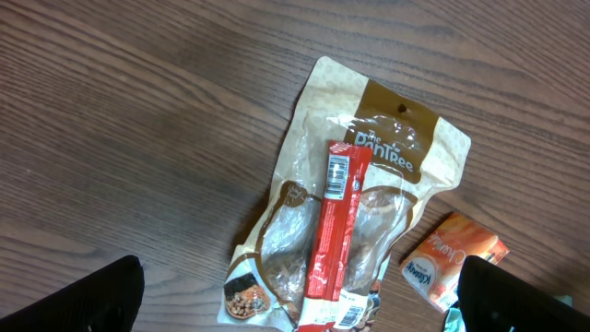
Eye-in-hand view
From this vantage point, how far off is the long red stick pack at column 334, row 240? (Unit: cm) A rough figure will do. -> 23 cm
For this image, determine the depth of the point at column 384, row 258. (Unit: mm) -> 265 mm
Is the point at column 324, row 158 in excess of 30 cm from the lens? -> no
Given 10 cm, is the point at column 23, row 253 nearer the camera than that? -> no
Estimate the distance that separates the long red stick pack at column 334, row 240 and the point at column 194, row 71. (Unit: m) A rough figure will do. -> 0.17 m
